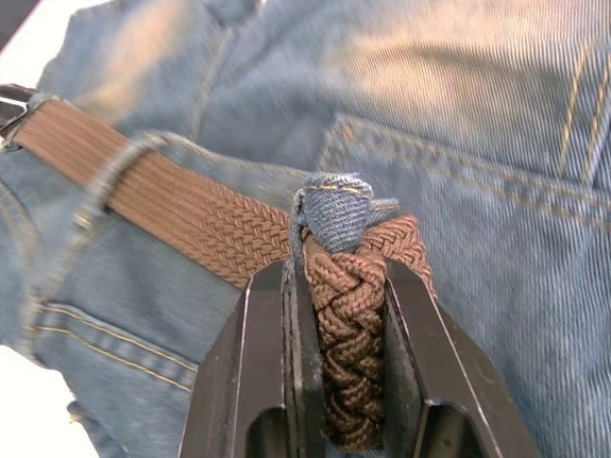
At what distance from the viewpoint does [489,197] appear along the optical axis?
11.0cm

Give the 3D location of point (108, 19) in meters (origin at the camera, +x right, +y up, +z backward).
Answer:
(-0.130, 0.139, -0.276)

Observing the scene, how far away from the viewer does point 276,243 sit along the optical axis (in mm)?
122

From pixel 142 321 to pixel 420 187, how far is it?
0.314 feet

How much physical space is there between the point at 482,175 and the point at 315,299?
0.065 m

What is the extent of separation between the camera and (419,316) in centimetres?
6.8

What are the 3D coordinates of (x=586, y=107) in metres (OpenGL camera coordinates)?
(0.073, 0.032, -0.109)

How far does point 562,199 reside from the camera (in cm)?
10.4

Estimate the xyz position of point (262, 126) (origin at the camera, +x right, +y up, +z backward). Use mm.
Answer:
(-16, 38, -158)

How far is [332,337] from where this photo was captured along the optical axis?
7.3 cm

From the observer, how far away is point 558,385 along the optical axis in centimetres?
8.8

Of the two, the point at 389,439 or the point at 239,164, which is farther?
the point at 239,164

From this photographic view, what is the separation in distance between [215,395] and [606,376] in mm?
79

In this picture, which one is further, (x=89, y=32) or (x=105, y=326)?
(x=89, y=32)

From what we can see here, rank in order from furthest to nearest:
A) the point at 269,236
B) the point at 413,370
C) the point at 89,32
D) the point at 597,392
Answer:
the point at 89,32
the point at 269,236
the point at 597,392
the point at 413,370

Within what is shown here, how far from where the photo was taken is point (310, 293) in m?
0.076

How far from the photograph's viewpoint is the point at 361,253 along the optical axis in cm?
8.3

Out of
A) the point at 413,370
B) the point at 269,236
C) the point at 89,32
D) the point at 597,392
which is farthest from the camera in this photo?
the point at 89,32

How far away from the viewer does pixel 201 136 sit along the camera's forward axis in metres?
0.172

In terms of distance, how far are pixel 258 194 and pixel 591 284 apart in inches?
3.71

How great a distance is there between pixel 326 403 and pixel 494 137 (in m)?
0.086
